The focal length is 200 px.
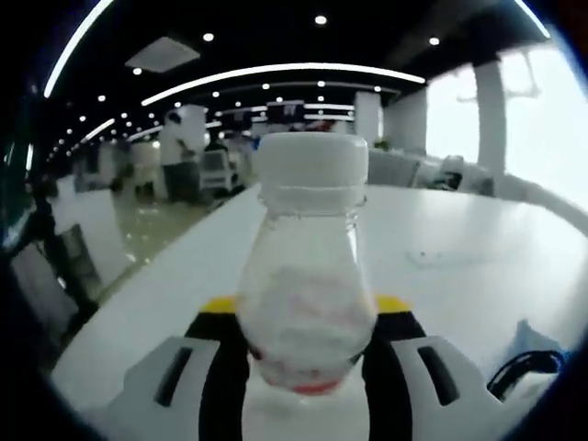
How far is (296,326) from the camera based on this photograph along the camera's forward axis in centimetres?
6.4

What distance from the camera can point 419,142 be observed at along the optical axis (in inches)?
152.19

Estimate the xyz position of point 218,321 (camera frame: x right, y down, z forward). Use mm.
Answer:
(-39, 50, 76)

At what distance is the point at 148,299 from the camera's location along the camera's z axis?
194mm

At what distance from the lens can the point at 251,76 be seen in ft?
12.50

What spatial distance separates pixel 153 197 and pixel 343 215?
190.23 inches

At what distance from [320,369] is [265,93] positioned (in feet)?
19.69

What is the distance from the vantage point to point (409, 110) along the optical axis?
4029 mm

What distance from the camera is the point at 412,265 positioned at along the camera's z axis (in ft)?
0.95

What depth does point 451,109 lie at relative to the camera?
2.48 metres

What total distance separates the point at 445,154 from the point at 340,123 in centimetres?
314.9

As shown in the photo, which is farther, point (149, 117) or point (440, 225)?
point (149, 117)

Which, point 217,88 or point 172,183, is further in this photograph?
point 217,88

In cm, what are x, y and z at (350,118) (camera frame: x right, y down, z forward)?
(143.0, -282.5, 508.3)

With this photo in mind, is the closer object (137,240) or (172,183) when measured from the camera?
(137,240)

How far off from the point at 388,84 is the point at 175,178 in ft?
17.79

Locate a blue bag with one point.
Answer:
(533,341)

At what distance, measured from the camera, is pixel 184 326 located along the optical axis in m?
0.17

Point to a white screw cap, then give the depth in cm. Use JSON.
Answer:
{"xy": [312, 161], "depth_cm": 5.7}

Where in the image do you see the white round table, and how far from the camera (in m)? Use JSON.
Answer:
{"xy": [459, 256], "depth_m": 0.291}

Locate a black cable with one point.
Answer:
[524, 367]

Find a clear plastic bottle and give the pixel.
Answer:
(305,276)
